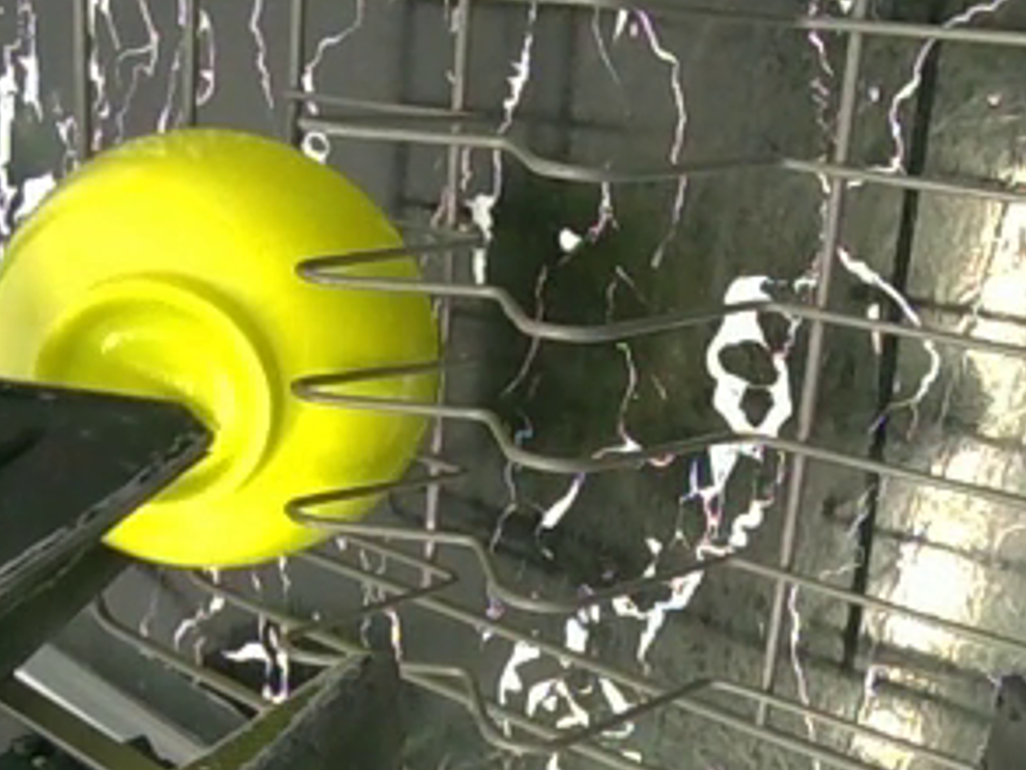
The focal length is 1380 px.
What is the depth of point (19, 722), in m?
0.541
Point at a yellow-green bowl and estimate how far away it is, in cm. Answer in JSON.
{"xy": [148, 281], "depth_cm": 29.9}
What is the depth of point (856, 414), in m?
0.325
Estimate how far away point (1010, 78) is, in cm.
29.0
